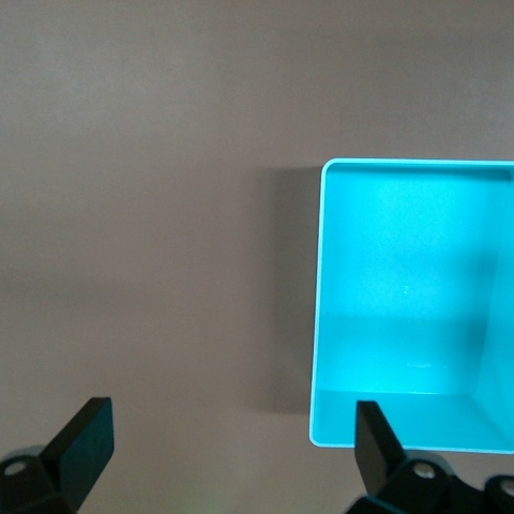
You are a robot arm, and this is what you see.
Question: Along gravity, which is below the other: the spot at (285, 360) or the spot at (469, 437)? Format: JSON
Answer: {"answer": "spot at (285, 360)"}

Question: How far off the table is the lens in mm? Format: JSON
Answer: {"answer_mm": 510}

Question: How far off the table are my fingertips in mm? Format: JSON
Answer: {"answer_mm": 366}

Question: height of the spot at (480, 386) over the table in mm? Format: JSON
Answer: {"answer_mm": 27}

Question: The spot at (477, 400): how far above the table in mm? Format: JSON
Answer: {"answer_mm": 31}

